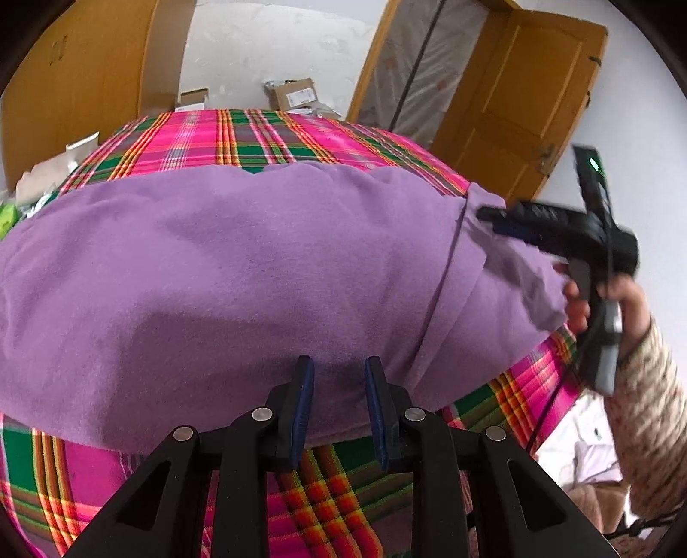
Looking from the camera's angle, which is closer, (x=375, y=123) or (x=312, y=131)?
(x=312, y=131)

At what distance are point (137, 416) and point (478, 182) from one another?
179.1 cm

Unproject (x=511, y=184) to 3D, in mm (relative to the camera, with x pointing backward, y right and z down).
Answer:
(-1161, 940, -613)

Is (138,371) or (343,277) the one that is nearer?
(138,371)

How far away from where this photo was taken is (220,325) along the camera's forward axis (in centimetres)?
11.8

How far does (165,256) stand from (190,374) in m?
0.072

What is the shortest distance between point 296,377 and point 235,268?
7.0cm

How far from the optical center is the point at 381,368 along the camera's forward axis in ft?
0.358

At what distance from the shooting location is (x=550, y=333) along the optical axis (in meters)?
0.214

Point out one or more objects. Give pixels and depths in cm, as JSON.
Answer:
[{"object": "purple garment", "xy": [223, 266], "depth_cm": 13.4}]

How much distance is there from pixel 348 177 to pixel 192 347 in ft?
0.569

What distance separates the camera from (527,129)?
975mm

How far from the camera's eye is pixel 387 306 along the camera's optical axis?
0.516ft

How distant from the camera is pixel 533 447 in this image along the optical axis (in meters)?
0.129

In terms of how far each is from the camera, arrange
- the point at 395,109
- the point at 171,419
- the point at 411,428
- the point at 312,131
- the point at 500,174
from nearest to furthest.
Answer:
the point at 411,428 → the point at 171,419 → the point at 312,131 → the point at 500,174 → the point at 395,109

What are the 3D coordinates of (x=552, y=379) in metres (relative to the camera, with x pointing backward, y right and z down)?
(-0.178, 0.193, 0.077)

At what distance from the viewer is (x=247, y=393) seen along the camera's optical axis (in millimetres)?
112

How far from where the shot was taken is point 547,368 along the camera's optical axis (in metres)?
0.185
